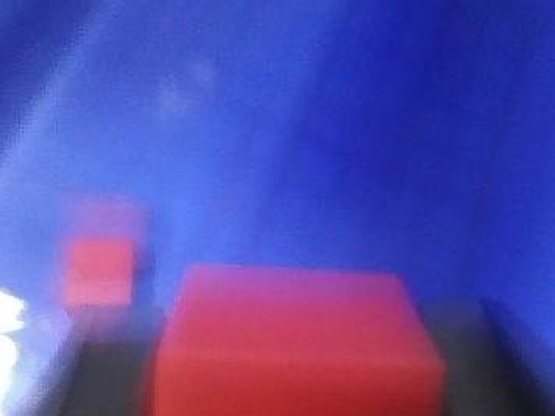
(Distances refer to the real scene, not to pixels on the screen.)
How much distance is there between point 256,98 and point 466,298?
0.180m

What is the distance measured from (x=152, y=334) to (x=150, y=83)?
0.400 m

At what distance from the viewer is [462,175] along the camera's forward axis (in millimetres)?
498

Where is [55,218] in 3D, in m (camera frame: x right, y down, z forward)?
(-0.127, 0.006, 0.445)

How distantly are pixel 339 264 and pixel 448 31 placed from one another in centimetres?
19.4

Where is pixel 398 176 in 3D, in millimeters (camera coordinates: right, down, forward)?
(78, -20, 492)

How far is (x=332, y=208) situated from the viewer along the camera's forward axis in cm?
47.7

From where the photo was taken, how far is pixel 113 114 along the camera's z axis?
47.2 centimetres

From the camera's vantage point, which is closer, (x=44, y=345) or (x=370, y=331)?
(x=370, y=331)

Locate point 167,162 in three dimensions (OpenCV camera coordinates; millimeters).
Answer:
(-67, -28, 469)

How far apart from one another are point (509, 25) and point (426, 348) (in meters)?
0.495

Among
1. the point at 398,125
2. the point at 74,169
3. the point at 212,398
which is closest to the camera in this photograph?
the point at 212,398

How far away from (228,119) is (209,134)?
17 millimetres

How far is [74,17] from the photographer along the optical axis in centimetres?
48.9

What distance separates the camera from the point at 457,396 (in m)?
0.094

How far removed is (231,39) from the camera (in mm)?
506

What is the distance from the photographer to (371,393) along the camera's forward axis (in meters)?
0.093

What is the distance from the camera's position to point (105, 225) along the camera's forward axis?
0.448 metres

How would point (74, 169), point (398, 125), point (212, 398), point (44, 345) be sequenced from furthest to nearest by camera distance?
point (398, 125) > point (74, 169) > point (44, 345) > point (212, 398)

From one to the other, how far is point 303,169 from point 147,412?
394mm

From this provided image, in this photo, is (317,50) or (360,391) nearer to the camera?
(360,391)

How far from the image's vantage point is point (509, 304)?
1.281 feet

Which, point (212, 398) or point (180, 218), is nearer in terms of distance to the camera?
point (212, 398)
